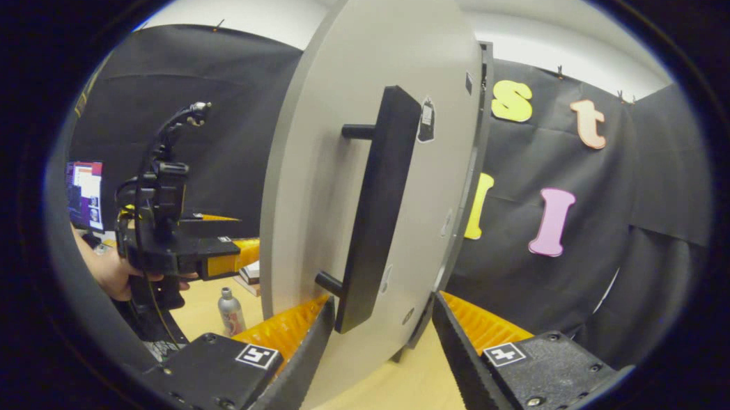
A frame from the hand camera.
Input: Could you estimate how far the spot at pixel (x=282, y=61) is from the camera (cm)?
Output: 85.1 centimeters
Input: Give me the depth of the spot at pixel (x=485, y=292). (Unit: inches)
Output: 26.9 inches
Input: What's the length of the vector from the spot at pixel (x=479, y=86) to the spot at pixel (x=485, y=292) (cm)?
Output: 75.6 centimeters
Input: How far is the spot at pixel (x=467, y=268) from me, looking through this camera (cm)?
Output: 71.9 centimeters
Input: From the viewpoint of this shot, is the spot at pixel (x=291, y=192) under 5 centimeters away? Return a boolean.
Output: False
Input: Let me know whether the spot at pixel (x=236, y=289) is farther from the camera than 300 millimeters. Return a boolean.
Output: True
